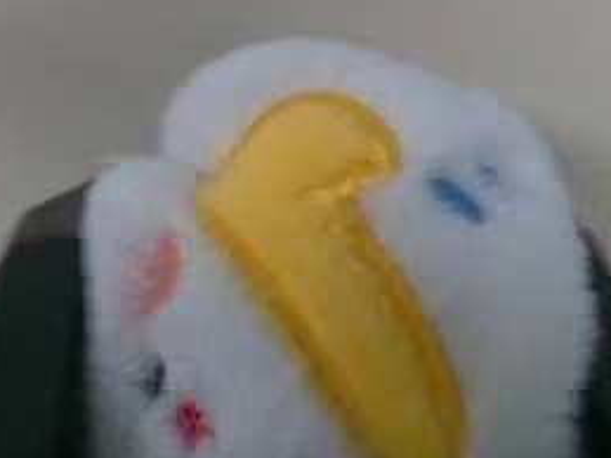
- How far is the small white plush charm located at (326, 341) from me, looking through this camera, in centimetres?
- about 6.6 centimetres
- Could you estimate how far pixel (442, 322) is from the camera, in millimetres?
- about 69 millimetres
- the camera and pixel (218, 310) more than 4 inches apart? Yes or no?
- no
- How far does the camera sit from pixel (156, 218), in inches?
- about 2.8 inches
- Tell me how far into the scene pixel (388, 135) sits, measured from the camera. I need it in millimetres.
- about 75 millimetres
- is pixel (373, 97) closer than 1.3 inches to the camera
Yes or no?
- no
